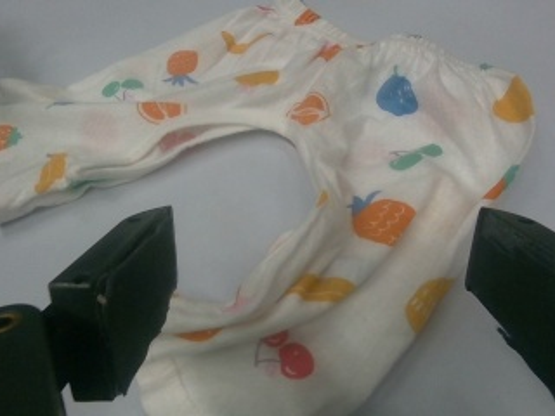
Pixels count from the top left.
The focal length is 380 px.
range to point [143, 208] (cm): 20.4
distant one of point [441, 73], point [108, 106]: point [108, 106]
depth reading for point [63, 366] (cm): 6.6
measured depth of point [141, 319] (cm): 7.6
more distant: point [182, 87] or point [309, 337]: point [182, 87]
